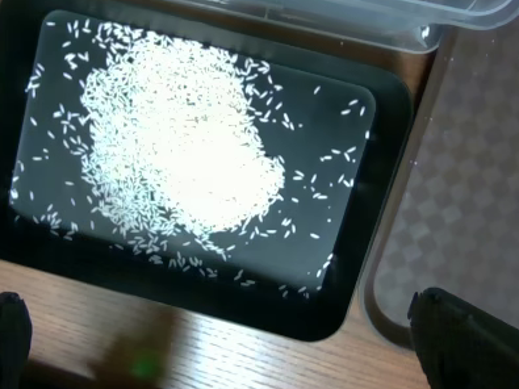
**Question:** I'd like to know the vertical offset, gripper frame, from my fingers' line to the black tray at column 305, row 317. (in cm)
**Answer:** down: 16.7cm

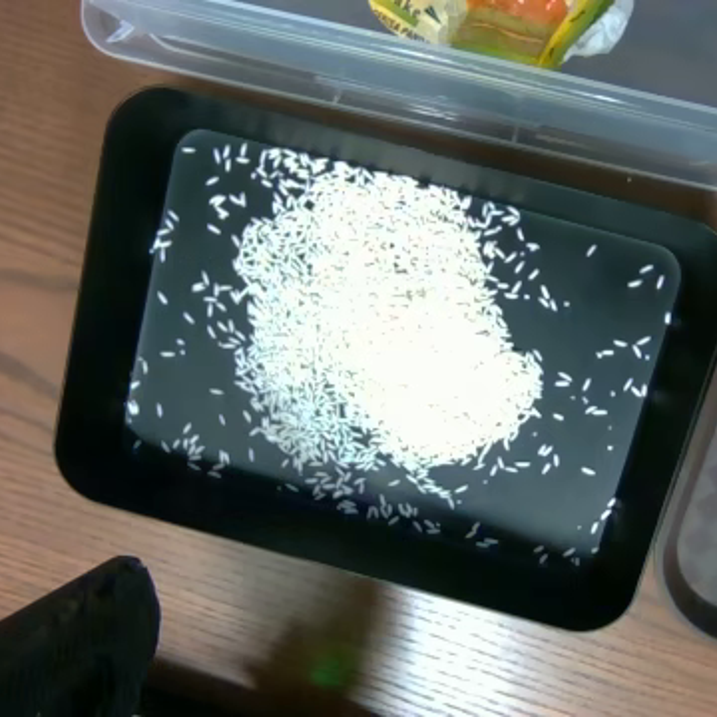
**Question:** I'd like to know the vertical offset, gripper frame, from my fingers' line to the black tray at column 568, row 594. (in cm)
**Answer:** down: 17.1cm

